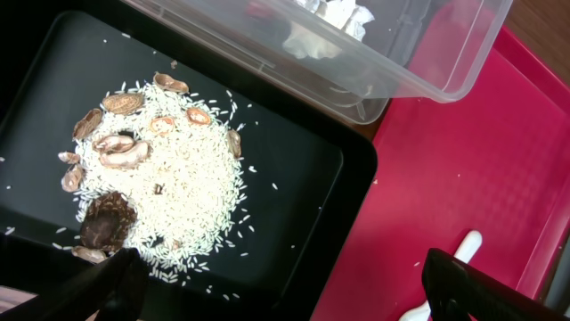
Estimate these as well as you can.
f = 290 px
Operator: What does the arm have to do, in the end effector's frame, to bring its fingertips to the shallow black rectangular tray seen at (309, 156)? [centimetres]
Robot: right: 2.2; down: 3.8; forward: 16.5
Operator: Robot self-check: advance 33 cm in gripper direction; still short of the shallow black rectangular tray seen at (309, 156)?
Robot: no
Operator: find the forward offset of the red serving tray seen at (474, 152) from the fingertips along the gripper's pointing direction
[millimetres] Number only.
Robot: 218
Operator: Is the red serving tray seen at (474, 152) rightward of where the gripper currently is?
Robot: yes
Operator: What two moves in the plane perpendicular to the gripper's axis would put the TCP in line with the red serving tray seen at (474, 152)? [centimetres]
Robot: right: 20.8; down: 5.8
